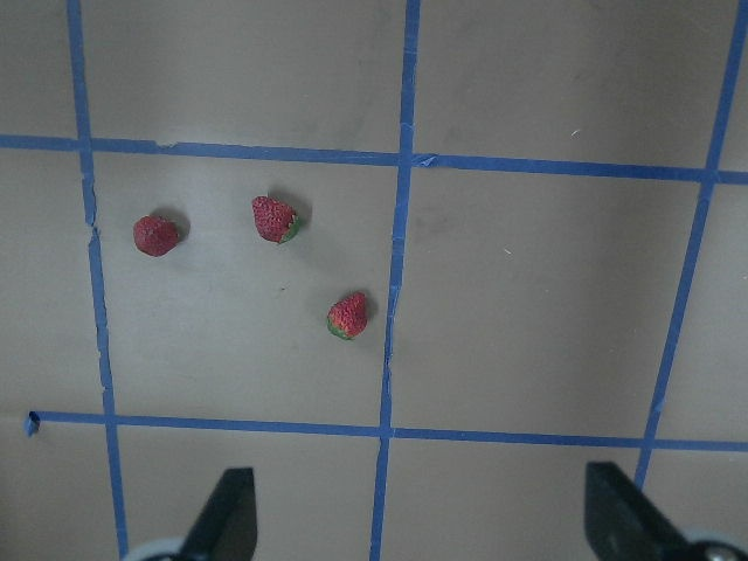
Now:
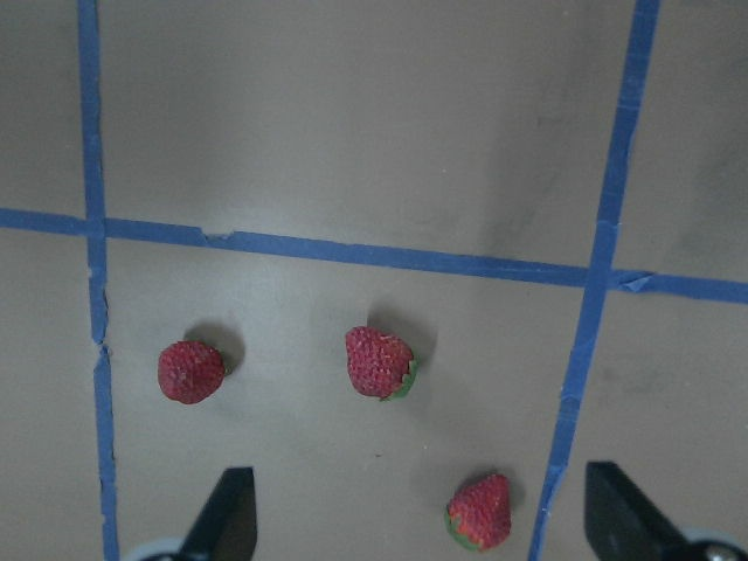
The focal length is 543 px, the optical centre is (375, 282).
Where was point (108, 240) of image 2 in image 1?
[93, 153]
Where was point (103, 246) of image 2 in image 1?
[90, 157]
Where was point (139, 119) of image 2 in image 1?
[110, 71]
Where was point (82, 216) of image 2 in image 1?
[75, 138]
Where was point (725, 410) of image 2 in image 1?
[491, 240]
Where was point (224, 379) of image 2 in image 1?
[177, 243]
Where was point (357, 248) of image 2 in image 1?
[256, 149]
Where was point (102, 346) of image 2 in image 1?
[93, 227]
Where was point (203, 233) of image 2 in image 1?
[157, 144]
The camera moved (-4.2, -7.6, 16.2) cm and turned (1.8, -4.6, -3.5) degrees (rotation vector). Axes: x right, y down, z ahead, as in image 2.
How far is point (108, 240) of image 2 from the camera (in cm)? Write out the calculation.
Same point in image 1: (93, 153)
Lens distortion: small
Corrected for the turn = (93, 153) rotated by (-1.8, 4.6, 3.5) degrees = (155, 160)
Disparity in y = 160 − 240 = -80 px
Pixels from centre = 160 − 282 = -122 px
Depth = (focal length × move down − pixels from centre × move ahead) ÷ disparity = (543 × (-7.6) − (-122) × 16.2) ÷ (-80) = (-4126.8 − (-1976.4)) ÷ (-80) = -2150.4 ÷ (-80) = 26.9 cm
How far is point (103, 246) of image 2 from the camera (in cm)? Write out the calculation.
Same point in image 1: (90, 157)
Lens distortion: small
Corrected for the turn = (90, 157) rotated by (-1.8, 4.6, 3.5) degrees = (152, 164)
Disparity in y = 164 − 246 = -82 px
Pixels from centre = 164 − 282 = -118 px
Depth = (focal length × move down − pixels from centre × move ahead) ÷ disparity = (543 × (-7.6) − (-118) × 16.2) ÷ (-82) = (-4126.8 − (-1911.6)) ÷ (-82) = -2215.2 ÷ (-82) = 27.0 cm
